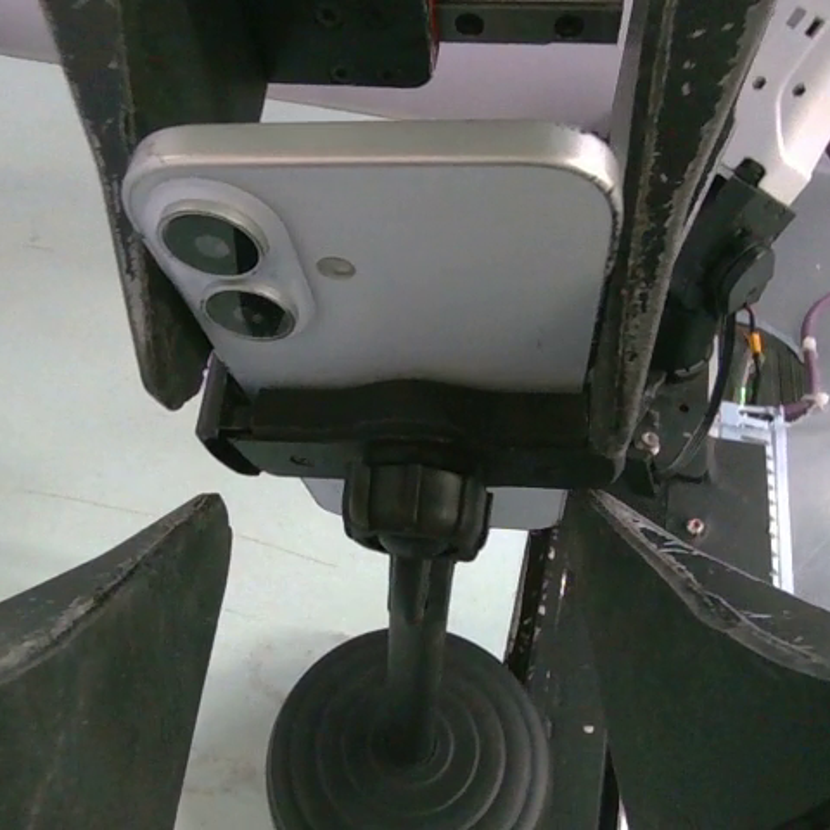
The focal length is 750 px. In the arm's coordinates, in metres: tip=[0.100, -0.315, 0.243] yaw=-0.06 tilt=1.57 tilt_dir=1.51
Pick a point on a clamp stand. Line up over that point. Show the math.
Clamp stand: at (405, 777)
Where the gripper would land: (390, 504)
Error right in the picture ≈ 0.007 m
Error up in the picture ≈ -0.011 m
Picture right, in the arm's axes = (cos(yaw), sin(yaw)) = (cos(-0.06), sin(-0.06)) = (0.998, -0.060)
Picture up, in the arm's axes = (-sin(yaw), cos(yaw)) = (0.060, 0.998)
Move = error right × picture right + error up × picture up = 0.007 × (0.998, -0.060) + (-0.011) × (0.060, 0.998) = (0.006, -0.011) m
Target = tip + move = (0.100, -0.315) + (0.006, -0.011) = (0.106, -0.326) m
Distance to move = √(0.006² + (-0.011)²) = 0.013 m
Lined up before the move (within 0.02 m)? 0.013 < 0.02, so yes
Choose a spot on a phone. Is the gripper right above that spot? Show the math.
Phone: at (379, 249)
Where the gripper would land: (390, 504)
Error right in the picture ≈ -0.002 m
Error up in the picture ≈ 0.006 m
Picture right, in the arm's axes = (cos(yaw), sin(yaw)) = (cos(-0.06), sin(-0.06)) = (0.998, -0.060)
Picture up, in the arm's axes = (-sin(yaw), cos(yaw)) = (0.060, 0.998)
Move = error right × picture right + error up × picture up = -0.002 × (0.998, -0.060) + 0.006 × (0.060, 0.998) = (-0.002, 0.006) m
Target = tip + move = (0.100, -0.315) + (-0.002, 0.006) = (0.098, -0.309) m
Distance to move = √((-0.002)² + 0.006²) = 0.006 m
Lined up (within 0.02 m)? 0.006 < 0.02, so yes
